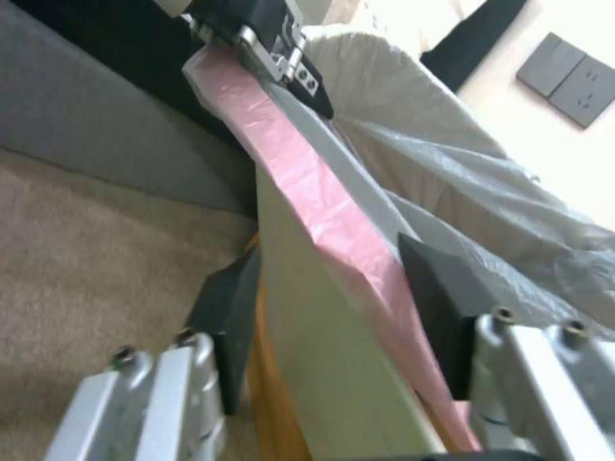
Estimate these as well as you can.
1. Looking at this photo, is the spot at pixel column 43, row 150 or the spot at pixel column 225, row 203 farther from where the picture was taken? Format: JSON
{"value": "spot at pixel column 225, row 203"}
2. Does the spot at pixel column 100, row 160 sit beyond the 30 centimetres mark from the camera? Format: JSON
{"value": true}
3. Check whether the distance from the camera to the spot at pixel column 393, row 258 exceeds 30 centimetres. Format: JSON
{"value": false}
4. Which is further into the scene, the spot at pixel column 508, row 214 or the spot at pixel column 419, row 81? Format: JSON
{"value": "spot at pixel column 419, row 81"}
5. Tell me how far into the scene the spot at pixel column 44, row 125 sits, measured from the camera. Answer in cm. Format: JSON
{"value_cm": 49.5}
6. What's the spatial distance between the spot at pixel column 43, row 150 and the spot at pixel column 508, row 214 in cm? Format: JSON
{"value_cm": 66.3}
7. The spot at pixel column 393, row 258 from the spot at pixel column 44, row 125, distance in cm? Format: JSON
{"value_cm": 60.1}
